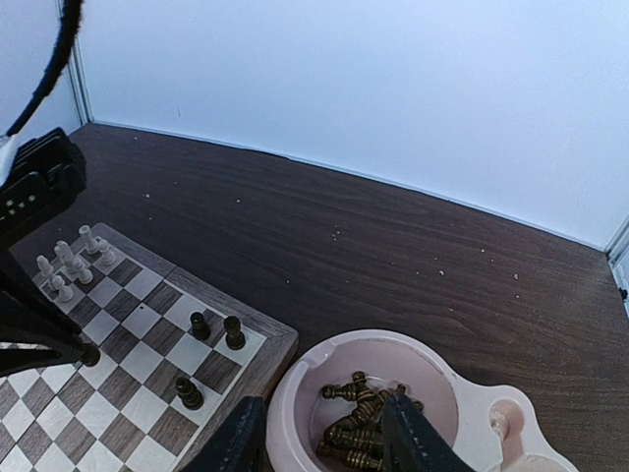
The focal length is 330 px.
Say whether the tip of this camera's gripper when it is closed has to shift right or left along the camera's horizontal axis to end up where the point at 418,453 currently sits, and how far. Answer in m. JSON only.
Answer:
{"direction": "right", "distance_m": 0.021}

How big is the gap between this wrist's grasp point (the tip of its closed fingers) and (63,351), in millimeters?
151

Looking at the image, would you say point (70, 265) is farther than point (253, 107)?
No

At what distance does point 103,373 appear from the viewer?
22.1 centimetres

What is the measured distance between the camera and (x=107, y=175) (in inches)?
18.50

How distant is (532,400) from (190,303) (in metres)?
0.350

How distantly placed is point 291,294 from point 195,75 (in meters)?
0.437

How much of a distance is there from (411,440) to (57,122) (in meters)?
0.877

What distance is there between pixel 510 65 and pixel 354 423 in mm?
471

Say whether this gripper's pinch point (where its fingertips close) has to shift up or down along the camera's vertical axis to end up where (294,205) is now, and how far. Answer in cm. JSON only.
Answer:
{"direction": "up", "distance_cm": 9.2}

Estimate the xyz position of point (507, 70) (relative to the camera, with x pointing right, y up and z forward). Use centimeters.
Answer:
(26.3, 22.7, 37.6)

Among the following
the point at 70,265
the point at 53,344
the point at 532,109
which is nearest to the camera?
the point at 53,344

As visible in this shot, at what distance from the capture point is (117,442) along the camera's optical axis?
183 millimetres

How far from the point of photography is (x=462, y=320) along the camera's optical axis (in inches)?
13.07

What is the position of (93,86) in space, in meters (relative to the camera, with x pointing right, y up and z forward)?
(-0.522, 0.340, 0.598)

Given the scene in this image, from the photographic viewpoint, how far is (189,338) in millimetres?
261

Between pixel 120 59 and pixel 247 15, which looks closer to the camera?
pixel 247 15

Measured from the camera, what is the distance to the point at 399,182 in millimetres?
527

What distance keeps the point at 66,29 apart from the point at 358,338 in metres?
0.257

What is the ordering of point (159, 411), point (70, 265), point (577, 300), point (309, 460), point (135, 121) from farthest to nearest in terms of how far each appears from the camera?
1. point (135, 121)
2. point (577, 300)
3. point (70, 265)
4. point (159, 411)
5. point (309, 460)

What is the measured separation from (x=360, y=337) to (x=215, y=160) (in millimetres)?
392

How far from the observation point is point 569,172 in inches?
16.75

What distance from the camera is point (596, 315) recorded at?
0.342 m

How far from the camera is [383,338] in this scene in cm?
25.3

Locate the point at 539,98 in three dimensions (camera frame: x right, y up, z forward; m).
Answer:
(0.317, 0.193, 0.381)

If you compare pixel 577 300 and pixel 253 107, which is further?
pixel 253 107

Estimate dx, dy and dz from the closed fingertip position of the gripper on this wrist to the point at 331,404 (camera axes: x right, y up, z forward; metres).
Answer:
(0.009, -0.088, 0.160)
